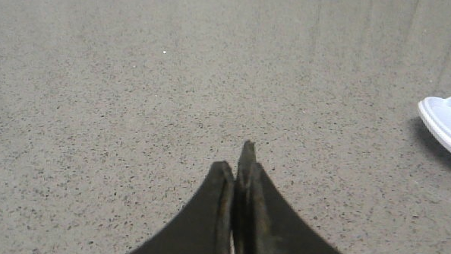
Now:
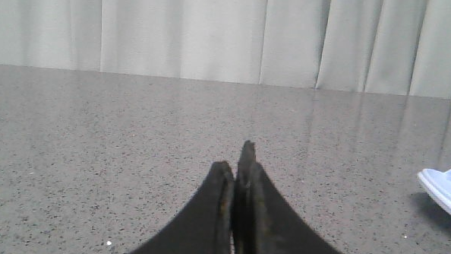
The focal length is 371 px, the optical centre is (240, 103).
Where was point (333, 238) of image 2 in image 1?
[330, 174]
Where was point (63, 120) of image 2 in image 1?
[61, 51]
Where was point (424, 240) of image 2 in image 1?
[418, 171]
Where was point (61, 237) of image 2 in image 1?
[77, 189]
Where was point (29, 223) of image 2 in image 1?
[45, 176]
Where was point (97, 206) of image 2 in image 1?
[106, 153]
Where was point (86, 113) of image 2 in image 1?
[83, 41]
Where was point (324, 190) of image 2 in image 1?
[324, 120]
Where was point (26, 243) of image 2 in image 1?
[46, 197]
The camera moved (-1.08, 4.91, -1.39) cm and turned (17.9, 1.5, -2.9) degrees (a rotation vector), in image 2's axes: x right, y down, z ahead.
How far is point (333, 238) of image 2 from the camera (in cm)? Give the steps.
Match in image 1: (330, 174)
Lens distortion: small
Corrected for the turn = (330, 174) rotated by (-17.9, -1.5, 2.9) degrees = (323, 310)
Shift in y = 310 − 238 = 72 px
Pixels from centre = 310 − 103 = 207 px
Depth = (focal length × move down − pixels from centre × move ahead) / shift = (371 × 4.91 − 207 × (-1.39)) / 72 = (1821.61 − (-287.73)) / 72 = 2109.34 / 72 = 29.3 cm
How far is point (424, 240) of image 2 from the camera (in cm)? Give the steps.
Match in image 1: (418, 171)
Lens distortion: small
Corrected for the turn = (418, 171) rotated by (-17.9, -1.5, 2.9) degrees = (419, 311)
Shift in y = 311 − 240 = 71 px
Pixels from centre = 311 − 103 = 208 px
Depth = (focal length × move down − pixels from centre × move ahead) / shift = (371 × 4.91 − 208 × (-1.39)) / 71 = (1821.61 − (-289.12)) / 71 = 2110.73 / 71 = 29.7 cm
